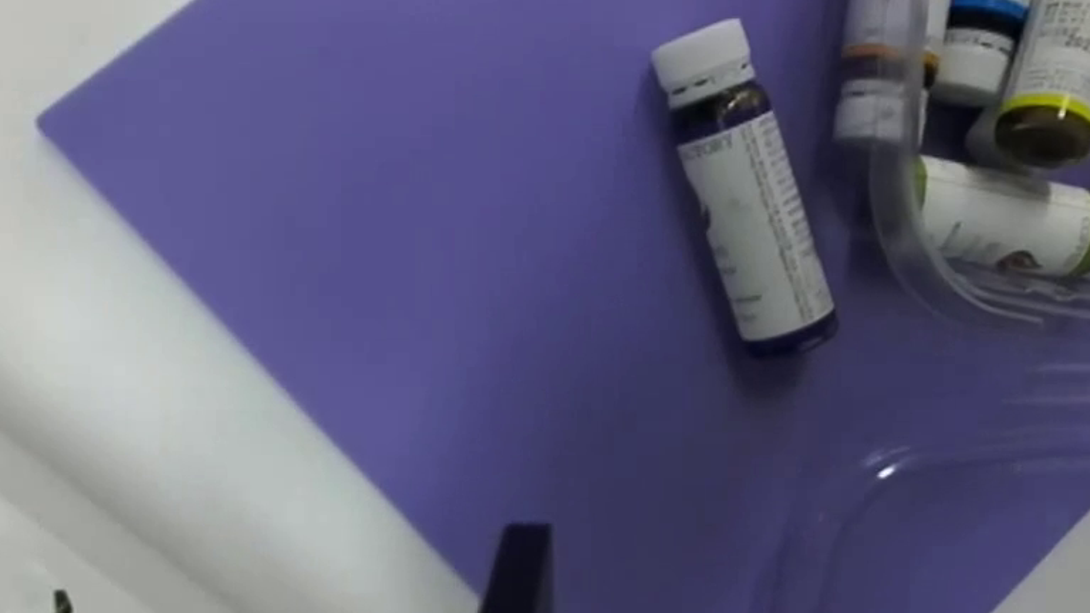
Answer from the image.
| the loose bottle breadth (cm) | 2.3 |
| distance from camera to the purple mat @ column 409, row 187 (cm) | 23.4 |
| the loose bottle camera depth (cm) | 23.9 |
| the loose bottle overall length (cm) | 7.6 |
